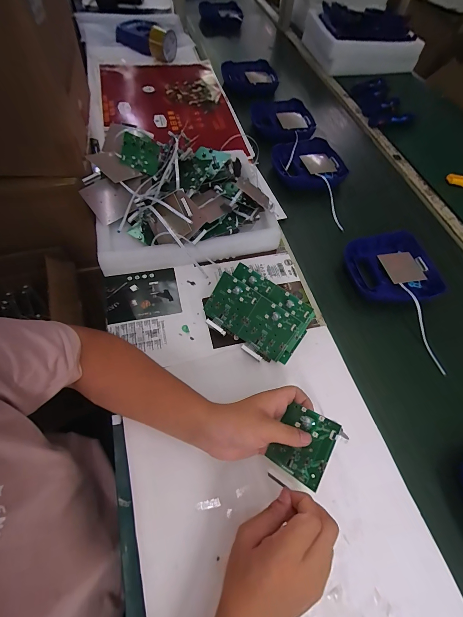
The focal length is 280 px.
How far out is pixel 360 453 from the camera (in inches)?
16.26

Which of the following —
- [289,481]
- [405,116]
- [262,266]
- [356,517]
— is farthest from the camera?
[405,116]

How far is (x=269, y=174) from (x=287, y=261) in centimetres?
28.8

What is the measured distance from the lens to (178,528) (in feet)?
1.178

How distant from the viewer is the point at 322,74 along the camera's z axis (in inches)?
40.09

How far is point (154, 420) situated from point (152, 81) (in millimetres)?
1060

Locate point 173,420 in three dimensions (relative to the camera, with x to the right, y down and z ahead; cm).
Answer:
(-7.3, 14.0, 34.8)

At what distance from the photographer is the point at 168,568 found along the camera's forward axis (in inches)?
13.33

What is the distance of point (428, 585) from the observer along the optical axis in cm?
34.3

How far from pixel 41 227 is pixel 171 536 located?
0.579 m

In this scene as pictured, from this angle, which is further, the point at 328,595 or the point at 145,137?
the point at 145,137

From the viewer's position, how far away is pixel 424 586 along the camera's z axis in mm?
343

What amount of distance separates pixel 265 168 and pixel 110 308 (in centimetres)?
53.6

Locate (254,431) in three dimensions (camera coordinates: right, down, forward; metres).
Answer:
(0.026, 0.142, 0.320)

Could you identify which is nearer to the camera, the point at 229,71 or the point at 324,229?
the point at 324,229

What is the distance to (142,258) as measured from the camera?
51.8 cm

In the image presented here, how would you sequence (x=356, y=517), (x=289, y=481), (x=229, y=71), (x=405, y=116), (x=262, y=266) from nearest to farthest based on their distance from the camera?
(x=289, y=481) → (x=356, y=517) → (x=262, y=266) → (x=405, y=116) → (x=229, y=71)

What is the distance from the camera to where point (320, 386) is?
1.515 feet

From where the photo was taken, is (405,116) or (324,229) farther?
(405,116)

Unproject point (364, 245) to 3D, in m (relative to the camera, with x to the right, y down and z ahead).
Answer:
(0.285, -0.136, 0.595)

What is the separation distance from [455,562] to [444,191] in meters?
0.792

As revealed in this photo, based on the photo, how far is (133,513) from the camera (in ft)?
1.185

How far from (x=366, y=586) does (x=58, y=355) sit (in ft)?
1.550
